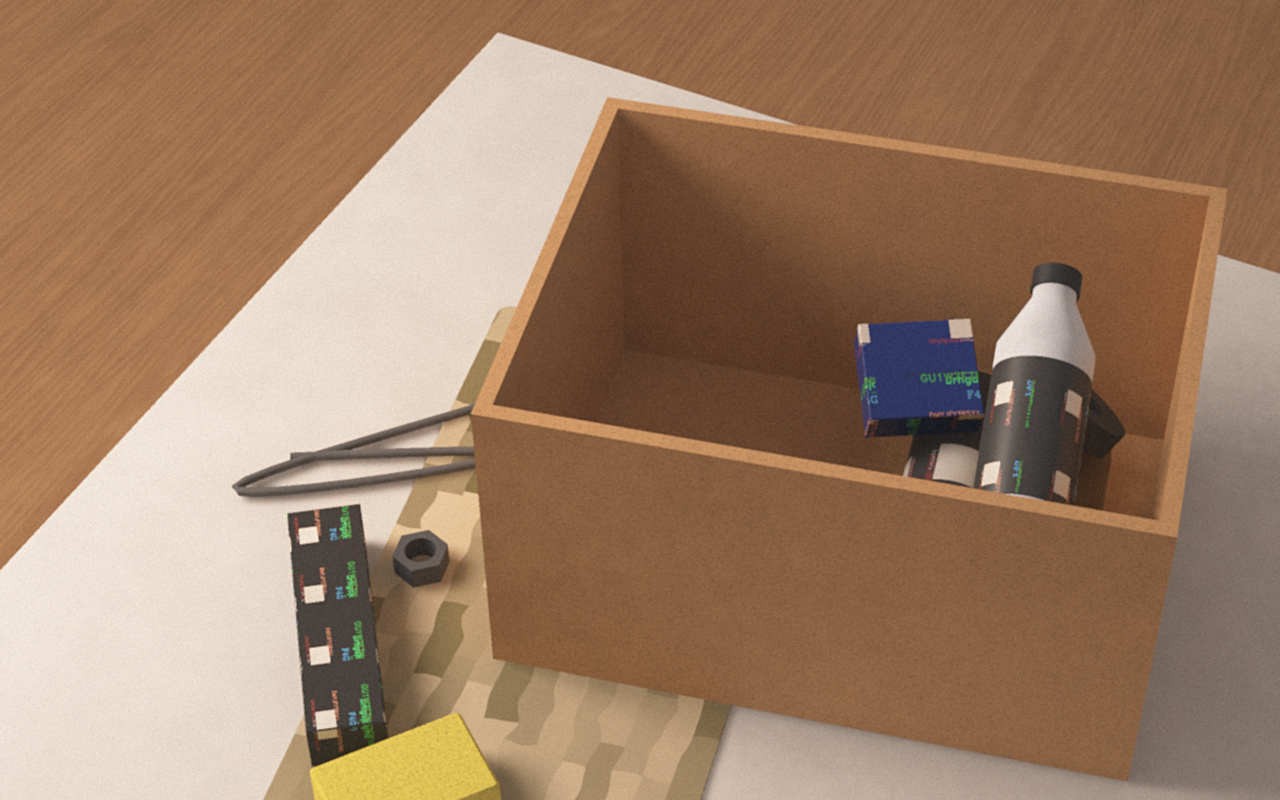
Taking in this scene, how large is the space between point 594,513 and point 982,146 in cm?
181.9

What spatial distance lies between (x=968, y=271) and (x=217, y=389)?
533 mm

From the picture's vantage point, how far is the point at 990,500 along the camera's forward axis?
4.520 feet

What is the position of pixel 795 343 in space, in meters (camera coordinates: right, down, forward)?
(0.108, -0.039, 1.734)

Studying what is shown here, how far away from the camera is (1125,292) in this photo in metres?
1.627

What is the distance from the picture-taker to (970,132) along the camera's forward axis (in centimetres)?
320.1

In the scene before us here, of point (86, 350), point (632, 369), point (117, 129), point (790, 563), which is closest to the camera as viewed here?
point (790, 563)

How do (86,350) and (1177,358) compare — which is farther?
(86,350)

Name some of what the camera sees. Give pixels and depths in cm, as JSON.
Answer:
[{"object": "bottle", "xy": [1039, 395], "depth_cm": 145.2}]

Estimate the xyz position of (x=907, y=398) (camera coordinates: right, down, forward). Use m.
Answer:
(0.171, -0.001, 1.605)

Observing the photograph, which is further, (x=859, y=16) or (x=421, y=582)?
(x=859, y=16)

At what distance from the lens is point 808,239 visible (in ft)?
5.463

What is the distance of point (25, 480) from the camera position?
2793mm

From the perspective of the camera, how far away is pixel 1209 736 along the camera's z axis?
1.538m

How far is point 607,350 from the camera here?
1.724m

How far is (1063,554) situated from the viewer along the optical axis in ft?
4.554

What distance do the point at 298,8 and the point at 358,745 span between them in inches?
80.87

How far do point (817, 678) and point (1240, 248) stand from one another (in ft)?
5.500
